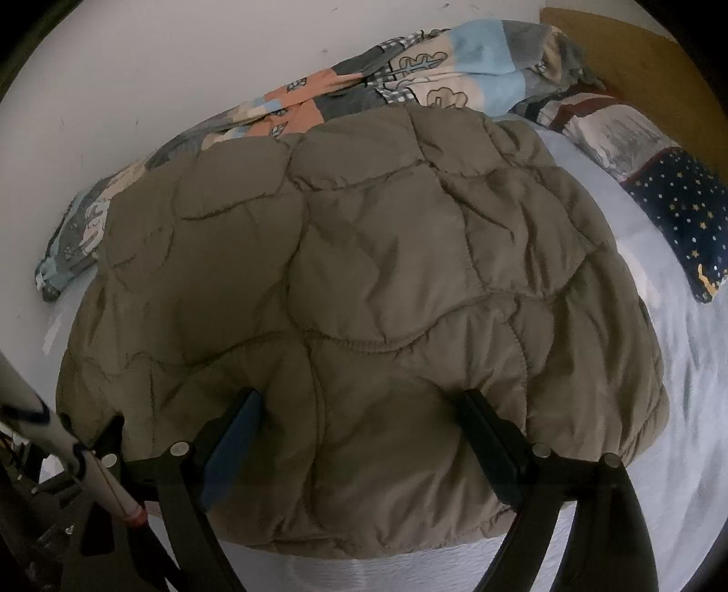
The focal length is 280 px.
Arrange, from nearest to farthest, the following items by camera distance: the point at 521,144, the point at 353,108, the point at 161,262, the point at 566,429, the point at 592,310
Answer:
the point at 566,429, the point at 592,310, the point at 161,262, the point at 521,144, the point at 353,108

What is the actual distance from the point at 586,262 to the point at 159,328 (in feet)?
0.828

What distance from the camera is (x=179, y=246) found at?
5.76 inches

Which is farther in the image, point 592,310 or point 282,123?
point 282,123

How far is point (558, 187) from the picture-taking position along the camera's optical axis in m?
0.154

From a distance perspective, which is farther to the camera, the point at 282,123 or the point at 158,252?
the point at 282,123

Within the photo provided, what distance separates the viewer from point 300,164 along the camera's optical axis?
0.554 feet

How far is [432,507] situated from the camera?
0.292ft

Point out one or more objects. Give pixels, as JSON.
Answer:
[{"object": "wooden headboard", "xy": [637, 55]}]

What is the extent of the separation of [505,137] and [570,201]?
0.081m

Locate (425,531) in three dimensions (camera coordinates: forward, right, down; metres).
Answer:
(0.087, 0.028, 0.091)

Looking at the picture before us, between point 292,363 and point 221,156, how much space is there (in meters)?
0.171

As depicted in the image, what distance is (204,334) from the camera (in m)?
0.122

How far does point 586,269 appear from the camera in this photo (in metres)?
0.122

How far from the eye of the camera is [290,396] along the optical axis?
0.110 m

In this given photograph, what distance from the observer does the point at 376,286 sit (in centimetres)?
12.1

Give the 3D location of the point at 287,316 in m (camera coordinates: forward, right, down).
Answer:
(0.124, -0.032, 0.002)

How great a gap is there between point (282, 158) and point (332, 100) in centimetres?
38.4
